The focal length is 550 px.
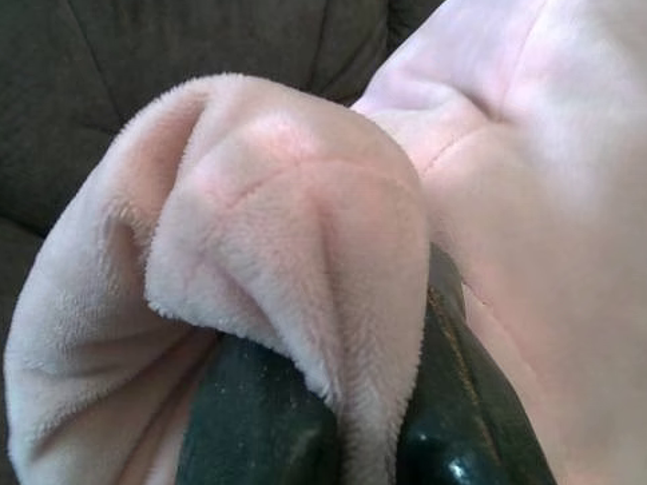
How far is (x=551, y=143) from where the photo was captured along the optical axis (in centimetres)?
12.4

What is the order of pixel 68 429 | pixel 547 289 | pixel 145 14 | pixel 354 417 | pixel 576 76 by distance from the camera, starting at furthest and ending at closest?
pixel 145 14, pixel 576 76, pixel 547 289, pixel 68 429, pixel 354 417

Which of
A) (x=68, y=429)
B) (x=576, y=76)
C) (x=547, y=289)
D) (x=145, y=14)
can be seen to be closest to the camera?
(x=68, y=429)

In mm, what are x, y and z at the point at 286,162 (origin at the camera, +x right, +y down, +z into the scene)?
(-4, -9, 60)

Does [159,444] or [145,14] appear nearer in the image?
[159,444]

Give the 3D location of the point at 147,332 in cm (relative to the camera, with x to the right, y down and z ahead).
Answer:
(-2.7, 1.4, 8.1)

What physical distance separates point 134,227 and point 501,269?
0.07 m

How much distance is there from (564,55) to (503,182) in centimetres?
4.7

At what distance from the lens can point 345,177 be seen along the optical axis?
0.197 ft

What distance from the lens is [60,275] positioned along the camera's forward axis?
0.07m

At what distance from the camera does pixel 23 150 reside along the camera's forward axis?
492 mm

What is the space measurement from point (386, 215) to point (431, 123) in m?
0.08

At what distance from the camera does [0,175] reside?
1.607 feet

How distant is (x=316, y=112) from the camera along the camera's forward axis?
0.221ft

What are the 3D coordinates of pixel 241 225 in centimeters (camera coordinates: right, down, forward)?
(-0.9, -0.2, 5.8)

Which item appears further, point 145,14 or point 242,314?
point 145,14

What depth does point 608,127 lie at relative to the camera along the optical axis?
13.0 cm

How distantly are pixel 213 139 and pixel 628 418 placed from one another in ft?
0.32

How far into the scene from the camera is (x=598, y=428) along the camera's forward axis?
10.6cm

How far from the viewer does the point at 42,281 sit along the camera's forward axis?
0.08 m

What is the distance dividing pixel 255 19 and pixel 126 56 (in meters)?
0.16

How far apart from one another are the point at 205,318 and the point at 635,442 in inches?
3.62

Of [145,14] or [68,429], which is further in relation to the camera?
[145,14]
